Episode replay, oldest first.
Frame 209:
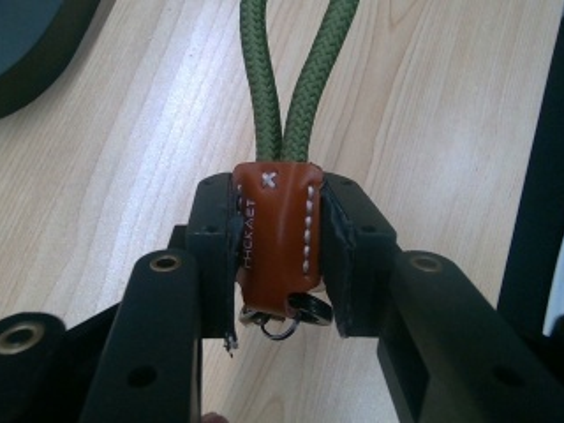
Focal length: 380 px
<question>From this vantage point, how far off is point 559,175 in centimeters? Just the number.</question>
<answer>31.2</answer>
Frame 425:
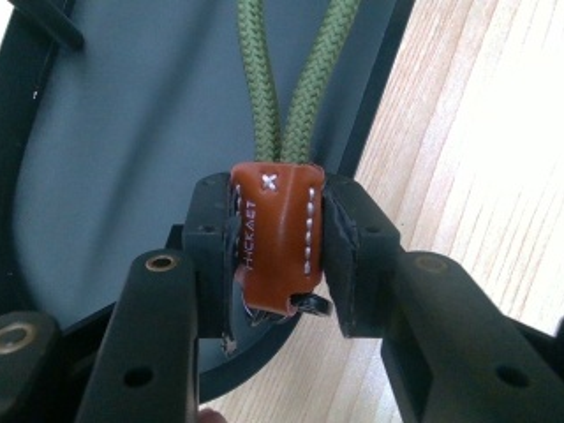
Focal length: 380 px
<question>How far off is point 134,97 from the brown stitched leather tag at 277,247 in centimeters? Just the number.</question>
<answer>12.7</answer>
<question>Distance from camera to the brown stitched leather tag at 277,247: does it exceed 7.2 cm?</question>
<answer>Yep.</answer>
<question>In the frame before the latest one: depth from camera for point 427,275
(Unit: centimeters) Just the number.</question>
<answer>7.5</answer>
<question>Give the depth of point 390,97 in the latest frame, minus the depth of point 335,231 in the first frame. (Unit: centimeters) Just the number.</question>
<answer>10.2</answer>
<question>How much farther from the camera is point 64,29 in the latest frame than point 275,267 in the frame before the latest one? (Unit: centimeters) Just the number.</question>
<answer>6.8</answer>
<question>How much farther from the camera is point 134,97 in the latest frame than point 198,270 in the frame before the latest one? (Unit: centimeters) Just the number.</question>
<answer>9.9</answer>
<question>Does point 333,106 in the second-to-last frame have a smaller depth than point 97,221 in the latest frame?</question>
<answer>Nope.</answer>
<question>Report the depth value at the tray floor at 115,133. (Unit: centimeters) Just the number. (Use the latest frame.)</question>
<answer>17.9</answer>
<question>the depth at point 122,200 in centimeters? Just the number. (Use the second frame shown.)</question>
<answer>18.0</answer>
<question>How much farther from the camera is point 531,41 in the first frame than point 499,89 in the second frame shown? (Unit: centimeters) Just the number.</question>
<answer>5.2</answer>
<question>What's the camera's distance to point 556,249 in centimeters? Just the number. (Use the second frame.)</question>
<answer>19.8</answer>
